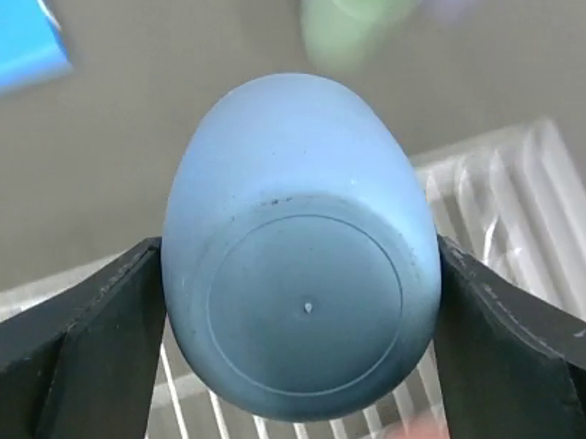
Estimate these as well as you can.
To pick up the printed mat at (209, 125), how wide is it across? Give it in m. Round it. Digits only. Can't see any printed mat
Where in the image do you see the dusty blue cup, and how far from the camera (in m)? (301, 251), 0.11 m
